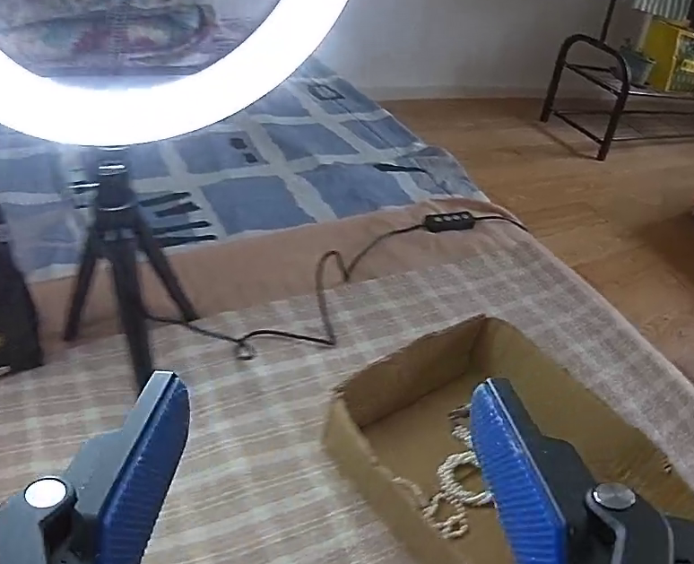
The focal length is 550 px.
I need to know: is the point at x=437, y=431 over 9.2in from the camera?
yes
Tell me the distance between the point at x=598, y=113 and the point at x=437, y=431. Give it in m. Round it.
approximately 2.10m
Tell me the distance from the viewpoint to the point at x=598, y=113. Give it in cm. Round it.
approximately 208cm
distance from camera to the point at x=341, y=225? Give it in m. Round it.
approximately 0.63m
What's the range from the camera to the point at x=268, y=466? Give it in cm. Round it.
approximately 38cm
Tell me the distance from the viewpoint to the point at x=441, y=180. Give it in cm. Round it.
approximately 78cm
